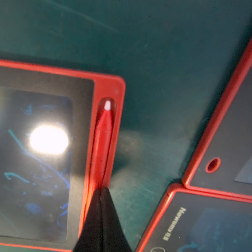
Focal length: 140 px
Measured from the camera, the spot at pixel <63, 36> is 0.058 meters away.
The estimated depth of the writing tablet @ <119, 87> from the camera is 0.070 meters.
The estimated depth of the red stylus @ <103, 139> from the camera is 0.078 meters.
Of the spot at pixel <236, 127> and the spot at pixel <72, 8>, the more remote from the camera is the spot at pixel <236, 127>.
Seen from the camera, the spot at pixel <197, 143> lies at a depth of 0.096 meters.
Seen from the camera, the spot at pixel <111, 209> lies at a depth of 0.081 meters.
